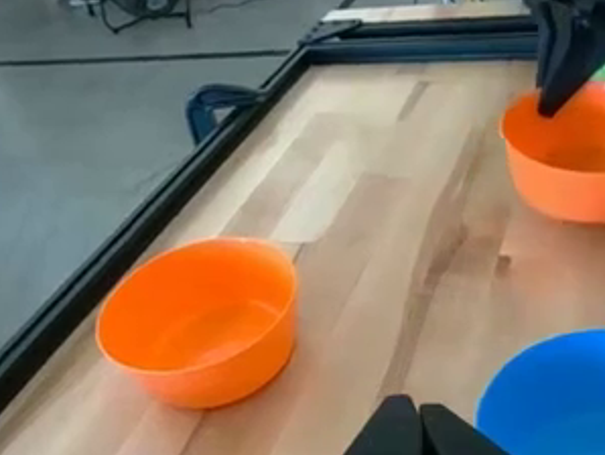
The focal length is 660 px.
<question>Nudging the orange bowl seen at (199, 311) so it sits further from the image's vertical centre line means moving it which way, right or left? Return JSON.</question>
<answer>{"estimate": "left"}</answer>
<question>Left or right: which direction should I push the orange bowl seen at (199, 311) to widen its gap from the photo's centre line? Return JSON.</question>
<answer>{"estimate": "left"}</answer>
